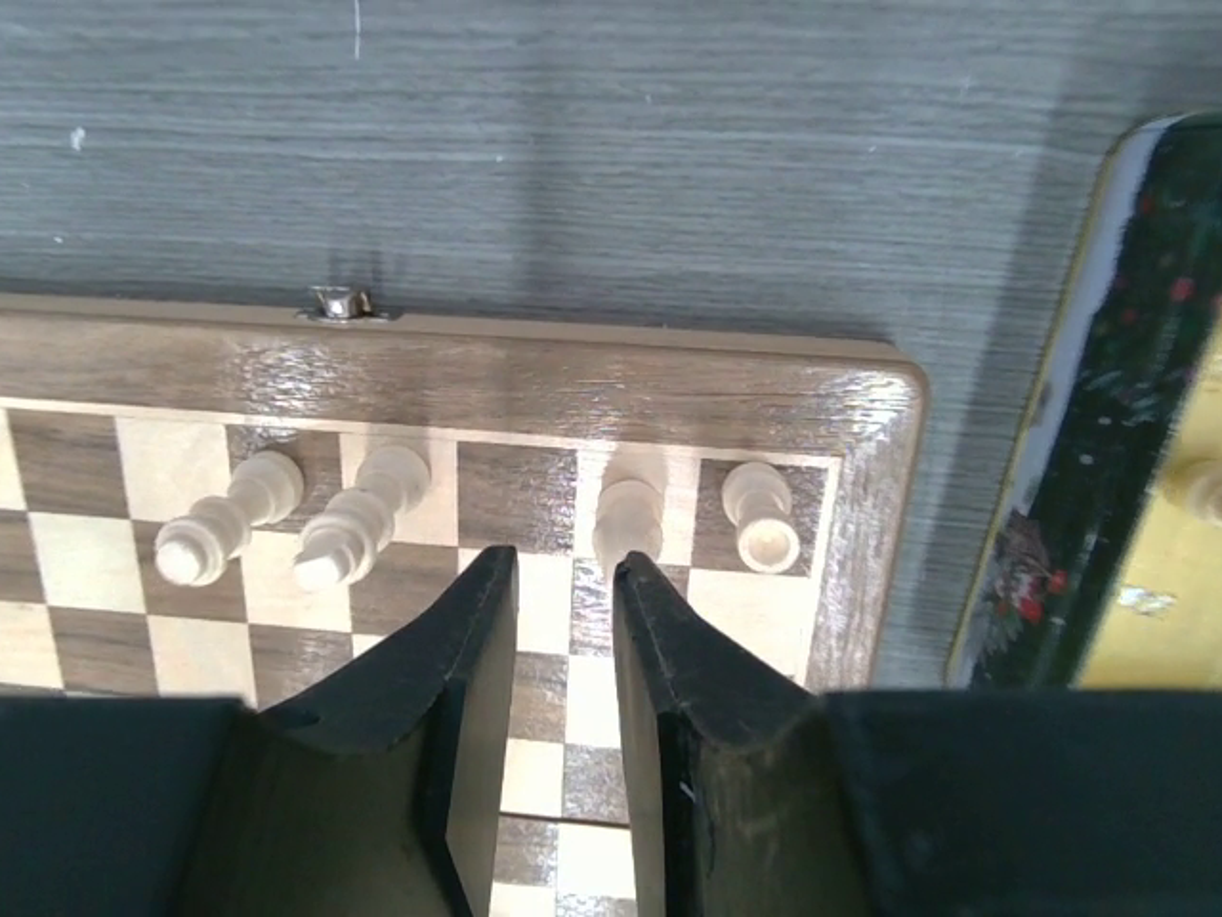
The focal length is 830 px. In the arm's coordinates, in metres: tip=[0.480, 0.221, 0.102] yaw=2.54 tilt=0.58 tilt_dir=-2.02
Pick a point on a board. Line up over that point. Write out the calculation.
Board: pixel (117, 402)
Spot straight below the gripper: (586, 467)
Gap right in the picture ≈ -0.123 m
Gap up in the picture ≈ 0.014 m
Picture right, in the arm's axes = (cos(yaw), sin(yaw)) = (cos(2.54), sin(2.54)) = (-0.824, 0.566)
Picture up, in the arm's axes = (-sin(yaw), cos(yaw)) = (-0.566, -0.824)
Move = gap right × picture right + gap up × picture up = -0.123 × (-0.824, 0.566) + 0.014 × (-0.566, -0.824) = (0.093, -0.081) m
New position = tip + move = (0.480, 0.221) + (0.093, -0.081) = (0.573, 0.140) m
Distance to move = √(0.093² + (-0.081)²) = 0.123 m
Lined up to begin with (within 0.02 m)? 0.123 ≥ 0.02, so no
